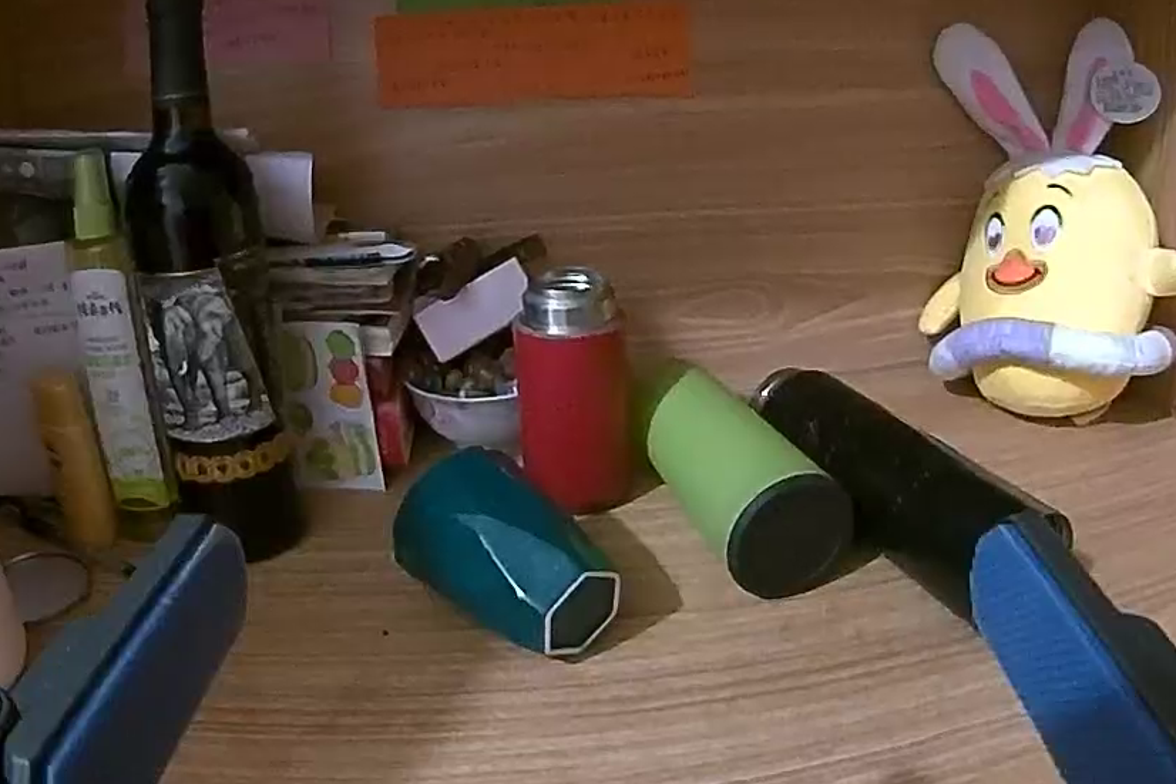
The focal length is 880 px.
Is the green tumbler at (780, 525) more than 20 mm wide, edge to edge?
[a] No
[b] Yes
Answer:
b
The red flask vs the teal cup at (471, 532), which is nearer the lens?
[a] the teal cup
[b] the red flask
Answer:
a
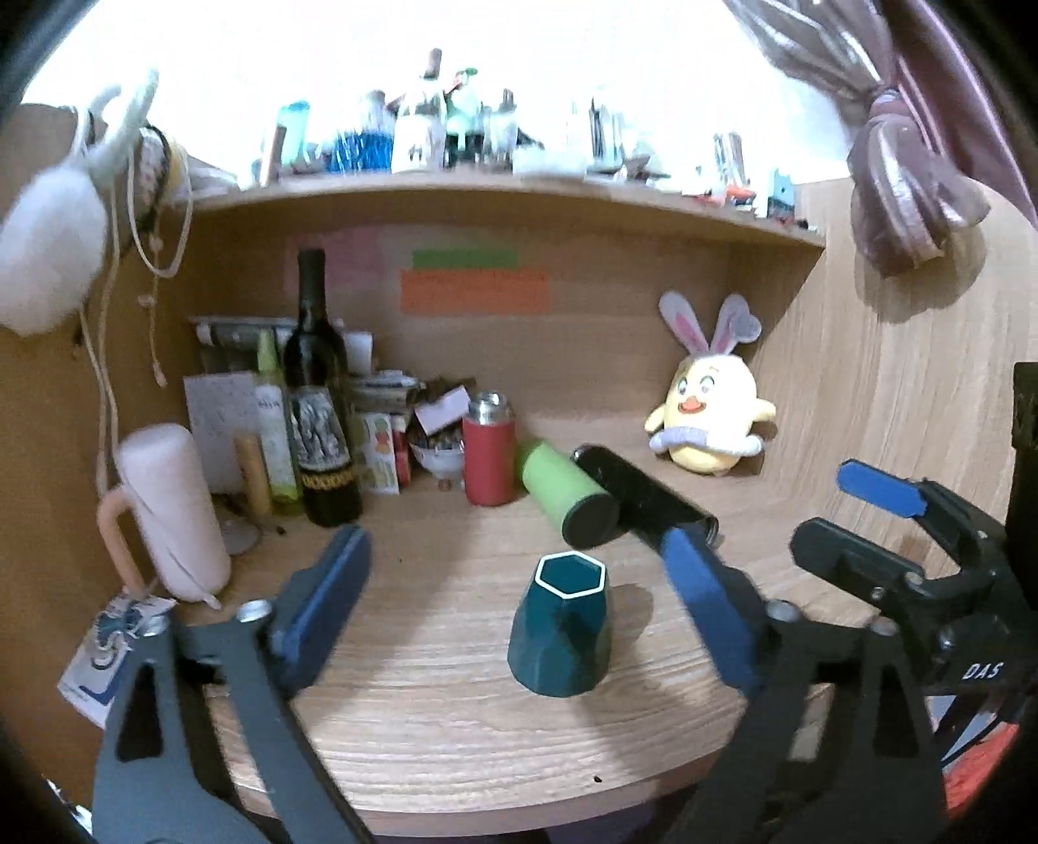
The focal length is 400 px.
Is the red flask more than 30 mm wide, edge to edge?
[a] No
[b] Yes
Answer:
b
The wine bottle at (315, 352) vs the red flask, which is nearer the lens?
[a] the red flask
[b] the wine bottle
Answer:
b
